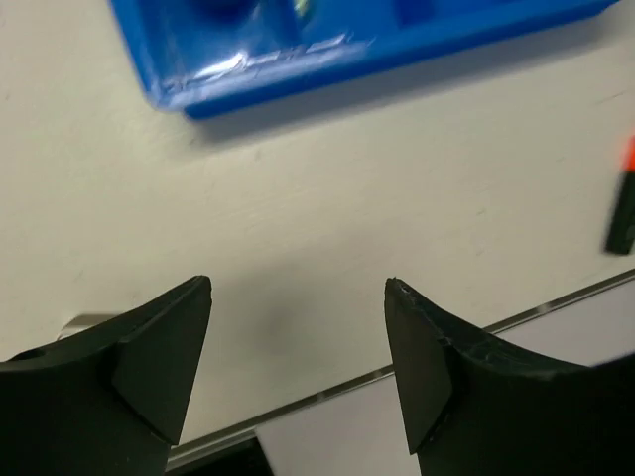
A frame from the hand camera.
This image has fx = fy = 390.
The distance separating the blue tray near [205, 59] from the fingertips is 7.9 inches.
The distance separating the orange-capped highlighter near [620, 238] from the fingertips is 13.1 inches.
